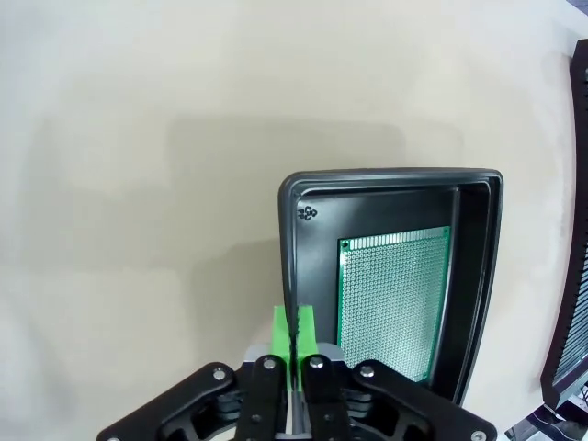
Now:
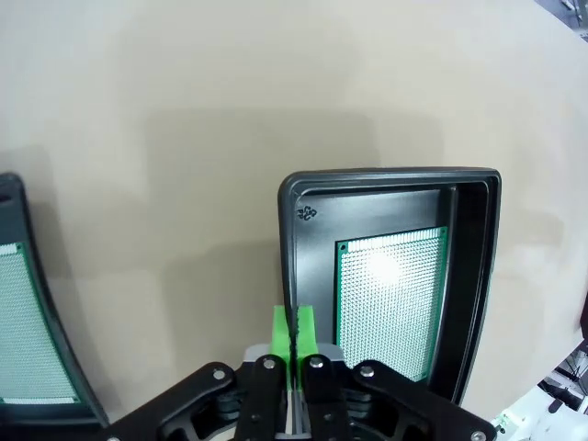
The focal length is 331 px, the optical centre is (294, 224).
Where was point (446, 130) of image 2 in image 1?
[97, 176]
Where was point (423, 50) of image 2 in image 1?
[61, 79]
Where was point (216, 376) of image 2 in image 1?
on the gripper
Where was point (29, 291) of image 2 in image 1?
out of view
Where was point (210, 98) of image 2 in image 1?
out of view
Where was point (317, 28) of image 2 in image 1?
out of view
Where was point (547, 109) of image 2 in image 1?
[387, 85]
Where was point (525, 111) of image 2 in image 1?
[306, 100]
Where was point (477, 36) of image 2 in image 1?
[173, 12]
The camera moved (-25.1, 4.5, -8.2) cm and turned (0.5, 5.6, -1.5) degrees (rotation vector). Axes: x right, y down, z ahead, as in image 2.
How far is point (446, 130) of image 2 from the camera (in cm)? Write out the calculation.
In image 1: (97, 176)
Lens distortion: too large to triangulate
Estimated depth ≈ 23.8 cm
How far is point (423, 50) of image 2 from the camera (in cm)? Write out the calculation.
In image 1: (61, 79)
Lens distortion: too large to triangulate
Estimated depth ≈ 21.8 cm
